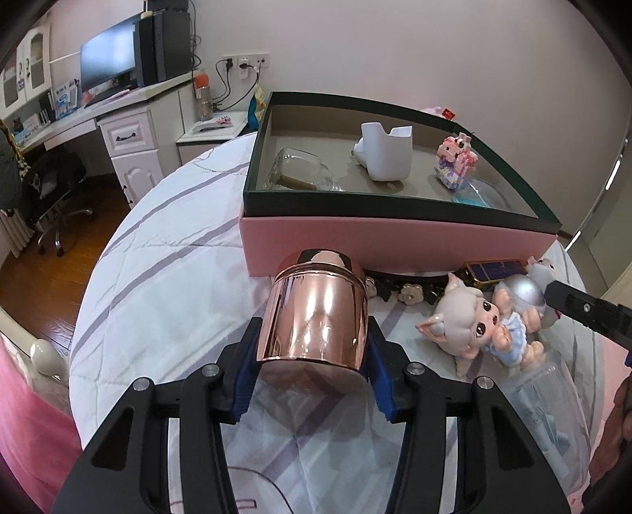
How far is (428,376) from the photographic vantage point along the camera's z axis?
6.9 cm

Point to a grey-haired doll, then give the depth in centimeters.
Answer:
(474, 324), 10.3 centimeters

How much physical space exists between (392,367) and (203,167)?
0.240 meters

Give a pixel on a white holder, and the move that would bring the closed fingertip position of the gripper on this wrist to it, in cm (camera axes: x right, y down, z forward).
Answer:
[388, 152], offset (6.9, -12.9, 6.0)

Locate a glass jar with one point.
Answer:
(301, 174)

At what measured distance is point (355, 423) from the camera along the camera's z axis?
0.306 ft

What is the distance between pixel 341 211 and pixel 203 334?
9.4 cm

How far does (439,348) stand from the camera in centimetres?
12.2

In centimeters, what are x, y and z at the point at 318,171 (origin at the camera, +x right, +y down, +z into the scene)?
(0.6, -5.7, 15.1)

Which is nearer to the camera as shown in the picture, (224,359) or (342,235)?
(224,359)

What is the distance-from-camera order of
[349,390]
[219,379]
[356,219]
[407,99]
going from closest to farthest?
1. [219,379]
2. [349,390]
3. [356,219]
4. [407,99]

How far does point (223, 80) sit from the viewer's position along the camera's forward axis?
972 mm

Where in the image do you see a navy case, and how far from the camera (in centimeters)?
(493, 270), 15.1 centimeters

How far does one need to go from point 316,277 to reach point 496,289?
122 mm

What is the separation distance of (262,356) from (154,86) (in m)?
1.105

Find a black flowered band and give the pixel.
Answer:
(399, 286)

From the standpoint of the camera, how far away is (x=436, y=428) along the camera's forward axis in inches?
1.87

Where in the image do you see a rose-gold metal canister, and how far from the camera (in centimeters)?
(316,312), 8.5 centimeters

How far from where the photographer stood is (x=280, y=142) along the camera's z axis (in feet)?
0.847

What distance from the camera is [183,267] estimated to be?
0.458 feet

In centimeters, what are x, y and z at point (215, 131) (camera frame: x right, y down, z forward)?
(-43.4, -58.8, 94.1)

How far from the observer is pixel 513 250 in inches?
5.89

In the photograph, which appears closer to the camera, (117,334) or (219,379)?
(219,379)
